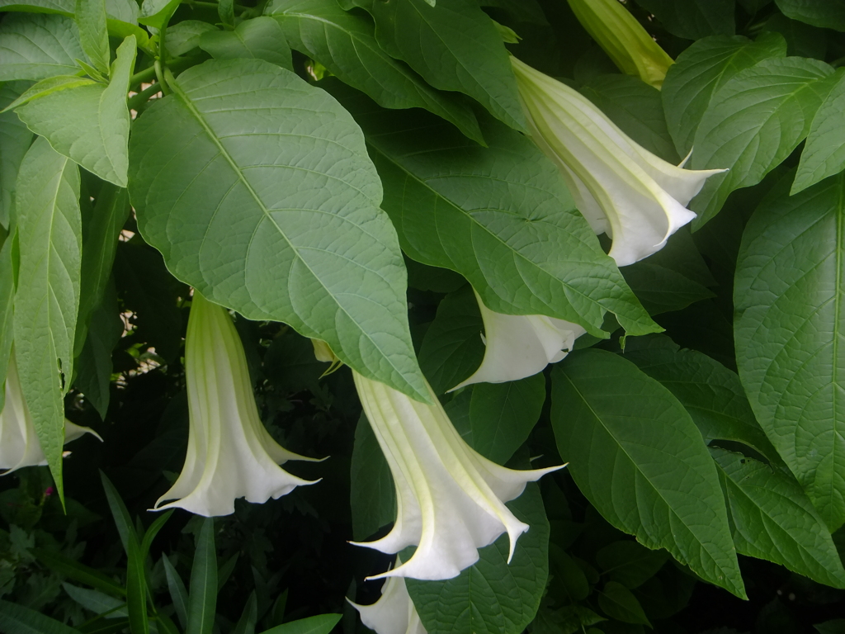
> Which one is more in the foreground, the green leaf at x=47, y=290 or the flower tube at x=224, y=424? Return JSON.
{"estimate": "green leaf"}
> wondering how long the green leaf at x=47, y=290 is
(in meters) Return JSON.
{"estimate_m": 0.218}
